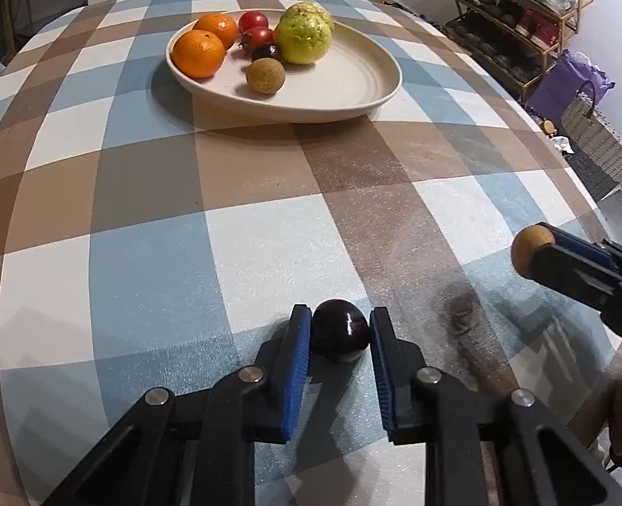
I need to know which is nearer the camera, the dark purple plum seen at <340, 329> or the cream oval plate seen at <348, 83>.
the dark purple plum
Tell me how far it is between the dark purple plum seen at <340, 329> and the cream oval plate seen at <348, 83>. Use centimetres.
21.6 centimetres
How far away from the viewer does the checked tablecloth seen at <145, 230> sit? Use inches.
5.6 inches
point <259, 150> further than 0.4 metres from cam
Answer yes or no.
no
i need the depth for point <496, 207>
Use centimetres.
20.7 centimetres
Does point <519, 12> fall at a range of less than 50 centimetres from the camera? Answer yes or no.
no
